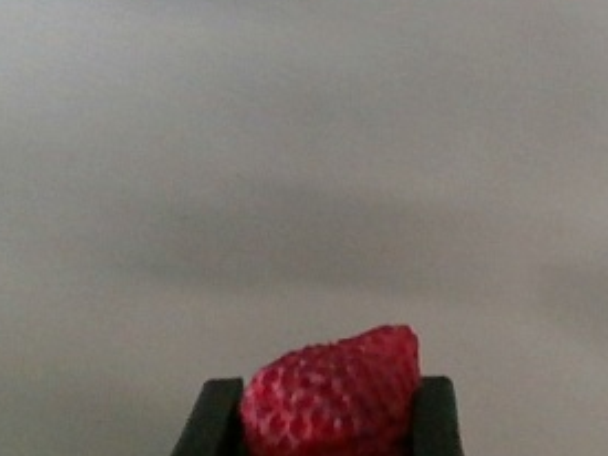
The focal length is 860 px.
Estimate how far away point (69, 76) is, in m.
0.27
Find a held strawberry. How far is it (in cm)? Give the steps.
Location: (330, 434)
Endpoints: (242, 440), (412, 440)
Apparent size = 412 - 242 = 170 px
Actual size ≈ 2.7 cm
Depth = focal length × actual size / apparent size = 860 × 2.7 / 170 = 13.7 cm
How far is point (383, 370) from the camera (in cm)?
14.3
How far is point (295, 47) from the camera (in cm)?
24.3
